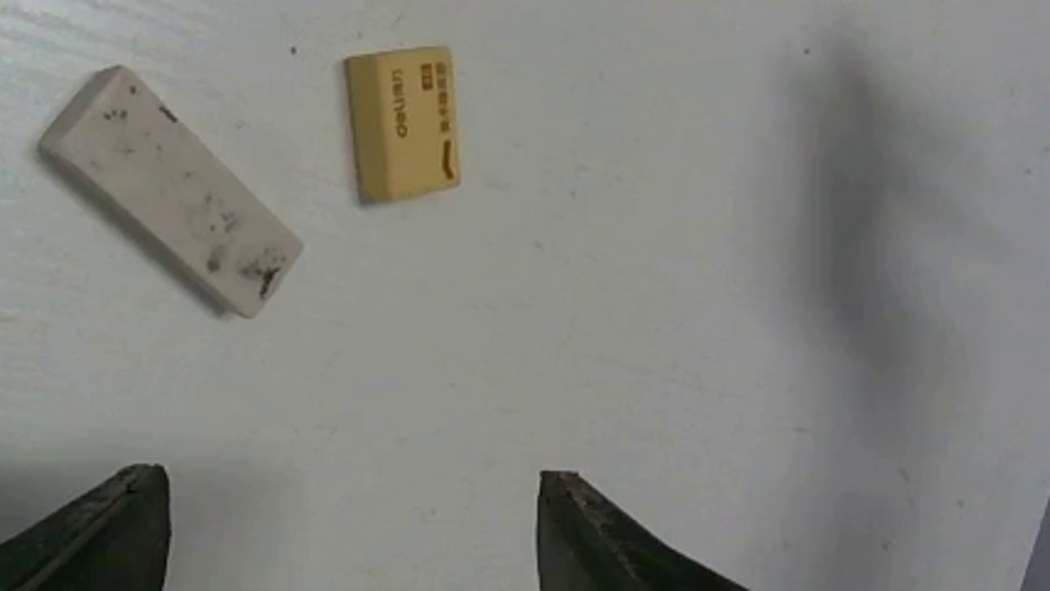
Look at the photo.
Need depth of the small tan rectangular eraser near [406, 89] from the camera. Roughly 21.3 cm.
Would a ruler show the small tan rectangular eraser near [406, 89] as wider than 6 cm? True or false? False.
